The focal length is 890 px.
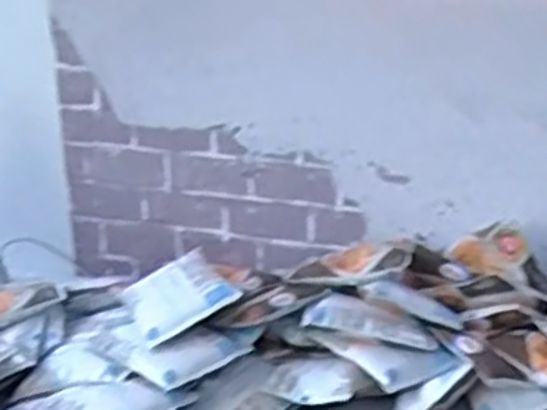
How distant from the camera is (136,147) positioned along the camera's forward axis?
3.630 feet

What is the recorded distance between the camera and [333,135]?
997 mm

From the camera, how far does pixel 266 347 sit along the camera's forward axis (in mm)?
899

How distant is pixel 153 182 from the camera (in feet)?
3.638

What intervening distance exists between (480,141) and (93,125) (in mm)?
478

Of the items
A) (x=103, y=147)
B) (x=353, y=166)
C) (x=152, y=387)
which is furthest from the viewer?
(x=103, y=147)

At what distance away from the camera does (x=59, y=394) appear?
84.1 cm

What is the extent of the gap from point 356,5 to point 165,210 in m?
0.354

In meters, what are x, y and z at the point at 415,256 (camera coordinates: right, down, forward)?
(0.145, 0.053, 0.904)

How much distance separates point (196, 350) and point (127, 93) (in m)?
0.377

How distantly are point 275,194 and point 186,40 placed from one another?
0.657 ft

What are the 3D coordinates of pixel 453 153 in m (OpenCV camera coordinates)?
(0.193, -0.055, 0.946)

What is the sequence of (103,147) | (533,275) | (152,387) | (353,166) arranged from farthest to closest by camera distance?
(103,147) → (353,166) → (533,275) → (152,387)

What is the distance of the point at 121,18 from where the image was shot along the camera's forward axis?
39.94 inches

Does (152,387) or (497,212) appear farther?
(497,212)

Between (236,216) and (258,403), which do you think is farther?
(236,216)

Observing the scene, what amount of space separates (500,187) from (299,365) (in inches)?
11.13

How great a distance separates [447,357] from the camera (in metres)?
0.835

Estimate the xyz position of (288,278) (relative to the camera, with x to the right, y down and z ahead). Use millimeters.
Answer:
(16, 76, 925)

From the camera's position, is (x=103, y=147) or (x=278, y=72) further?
(x=103, y=147)

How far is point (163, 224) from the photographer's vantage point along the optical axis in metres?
1.128

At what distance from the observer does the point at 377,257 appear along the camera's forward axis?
0.889 metres

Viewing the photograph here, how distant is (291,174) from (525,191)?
26.6cm
